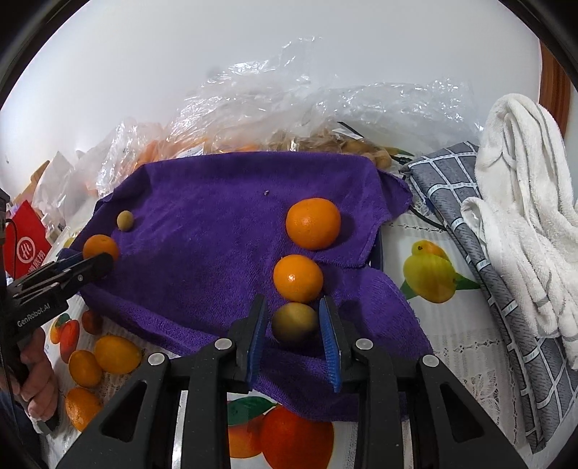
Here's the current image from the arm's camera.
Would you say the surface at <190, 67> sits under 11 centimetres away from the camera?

no

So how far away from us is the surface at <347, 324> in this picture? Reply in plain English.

Somewhere near 9.2 centimetres.

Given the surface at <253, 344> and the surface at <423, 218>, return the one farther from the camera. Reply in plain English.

The surface at <423, 218> is more distant.

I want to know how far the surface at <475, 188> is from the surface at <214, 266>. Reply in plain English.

I'd say 26.9 centimetres.

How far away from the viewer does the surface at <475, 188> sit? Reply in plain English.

17.2 centimetres, roughly.

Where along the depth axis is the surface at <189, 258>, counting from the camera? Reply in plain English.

The depth is 18.4 centimetres.

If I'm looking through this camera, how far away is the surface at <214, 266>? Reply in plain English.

17.6 centimetres from the camera.

